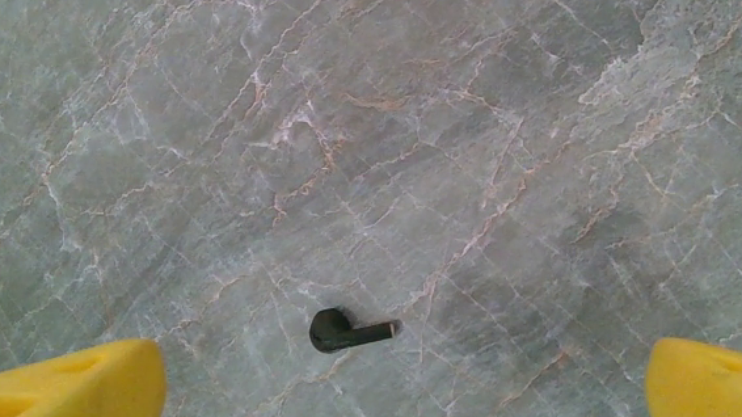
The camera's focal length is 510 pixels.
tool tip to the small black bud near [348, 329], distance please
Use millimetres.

111 mm

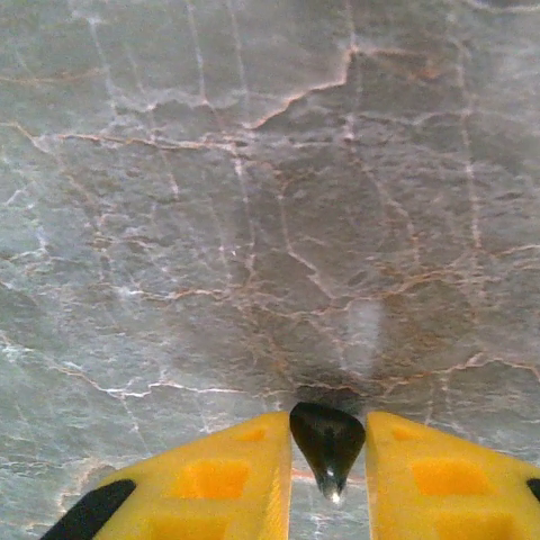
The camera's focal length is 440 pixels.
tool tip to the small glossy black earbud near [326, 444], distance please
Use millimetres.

6 mm

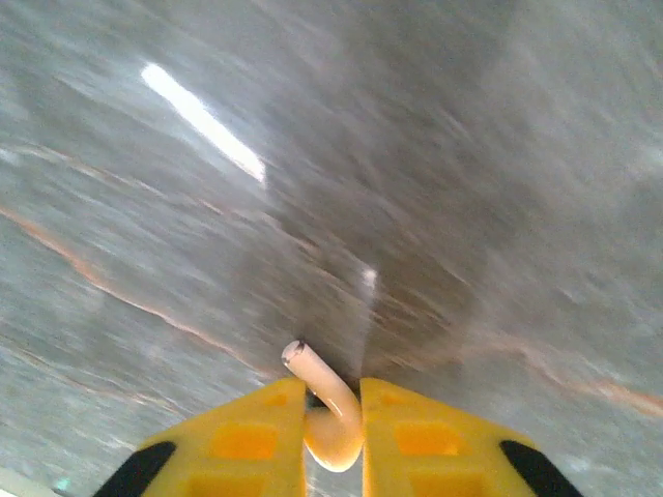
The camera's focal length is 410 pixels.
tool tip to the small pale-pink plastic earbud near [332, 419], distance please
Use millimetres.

6 mm

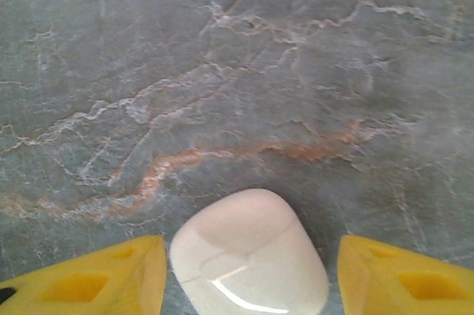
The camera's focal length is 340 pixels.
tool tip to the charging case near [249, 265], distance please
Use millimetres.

11 mm

